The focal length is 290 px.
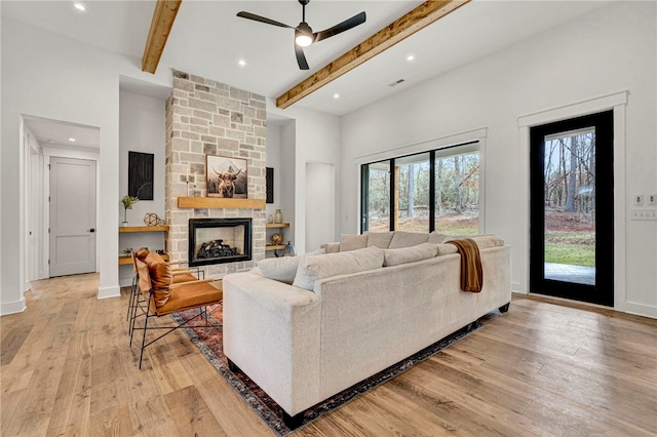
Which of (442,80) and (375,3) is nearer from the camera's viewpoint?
(375,3)

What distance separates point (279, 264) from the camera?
6.33ft

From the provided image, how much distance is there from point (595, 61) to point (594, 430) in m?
4.05

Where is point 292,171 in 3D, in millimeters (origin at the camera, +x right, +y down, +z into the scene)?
(-791, -1014, 6359)

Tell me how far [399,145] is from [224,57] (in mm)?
3414

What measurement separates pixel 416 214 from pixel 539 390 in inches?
159

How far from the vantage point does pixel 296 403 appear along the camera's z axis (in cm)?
150

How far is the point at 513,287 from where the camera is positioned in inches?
167

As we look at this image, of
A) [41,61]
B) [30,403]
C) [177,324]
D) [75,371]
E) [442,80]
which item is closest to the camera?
[30,403]

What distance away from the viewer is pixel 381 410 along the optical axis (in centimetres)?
167

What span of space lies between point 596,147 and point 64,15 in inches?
261

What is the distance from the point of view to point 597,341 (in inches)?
102

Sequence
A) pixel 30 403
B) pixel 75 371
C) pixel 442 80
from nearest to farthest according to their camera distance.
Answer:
pixel 30 403 → pixel 75 371 → pixel 442 80

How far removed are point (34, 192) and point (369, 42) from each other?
20.2 ft

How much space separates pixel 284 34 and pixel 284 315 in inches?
148

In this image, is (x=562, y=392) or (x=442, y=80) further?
(x=442, y=80)

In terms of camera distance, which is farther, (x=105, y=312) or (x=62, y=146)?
(x=62, y=146)

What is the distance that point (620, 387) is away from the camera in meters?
1.90

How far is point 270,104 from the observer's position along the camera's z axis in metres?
5.93

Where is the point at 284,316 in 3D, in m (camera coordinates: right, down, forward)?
(-0.22, 0.50, 1.49)

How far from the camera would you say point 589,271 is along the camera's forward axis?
3680mm

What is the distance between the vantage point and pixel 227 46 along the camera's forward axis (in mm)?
4117

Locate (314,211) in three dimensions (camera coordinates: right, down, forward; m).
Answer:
(-0.36, -0.18, 7.71)
